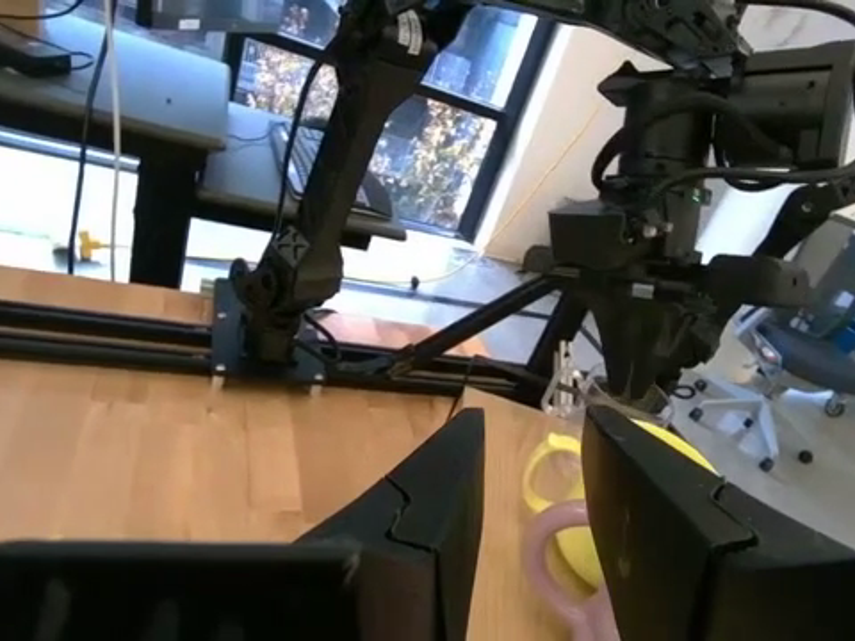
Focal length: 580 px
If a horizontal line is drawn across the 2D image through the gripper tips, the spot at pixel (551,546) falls below it.
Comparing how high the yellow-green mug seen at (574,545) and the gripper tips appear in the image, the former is lower.
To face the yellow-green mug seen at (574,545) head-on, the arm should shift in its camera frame down.
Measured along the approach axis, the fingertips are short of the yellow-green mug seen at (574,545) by 19.4cm.
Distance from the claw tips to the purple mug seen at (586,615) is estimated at 25.7cm.
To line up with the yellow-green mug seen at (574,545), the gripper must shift right.
